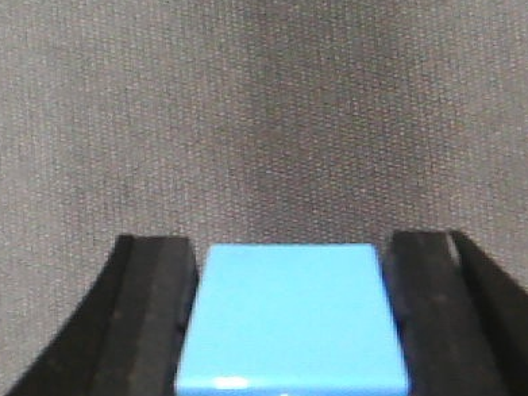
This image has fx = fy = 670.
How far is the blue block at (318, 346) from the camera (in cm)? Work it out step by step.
Physical size ≈ 2.6 cm
Endpoints: (184, 346), (399, 346)
Size in the image = 399 − 184 = 215 px
Depth = focal length × physical size / size in the image = 670 × 2.6 / 215 = 8.1 cm
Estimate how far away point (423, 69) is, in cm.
22.3
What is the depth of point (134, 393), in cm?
7.4
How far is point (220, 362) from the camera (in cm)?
8.0
